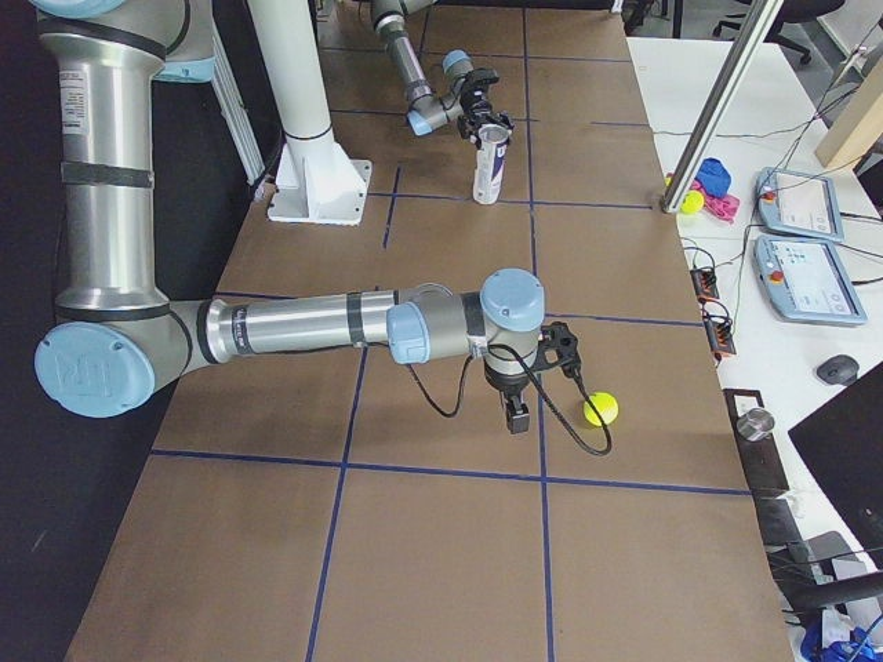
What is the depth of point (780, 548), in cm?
102.4
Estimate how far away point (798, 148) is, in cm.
174.9
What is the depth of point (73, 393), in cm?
57.2
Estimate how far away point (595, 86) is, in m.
1.815
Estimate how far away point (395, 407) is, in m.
1.091
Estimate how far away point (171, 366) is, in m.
0.629
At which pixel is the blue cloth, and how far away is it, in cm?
(715, 178), 164.8 cm
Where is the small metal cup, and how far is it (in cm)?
(758, 424), 108.4 cm
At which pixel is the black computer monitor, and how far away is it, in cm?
(842, 443), 88.2 cm
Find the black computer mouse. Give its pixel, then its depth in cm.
(839, 368), 124.4 cm
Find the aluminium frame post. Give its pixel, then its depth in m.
(759, 24), 1.019 m
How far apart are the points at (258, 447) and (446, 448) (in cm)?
38.3
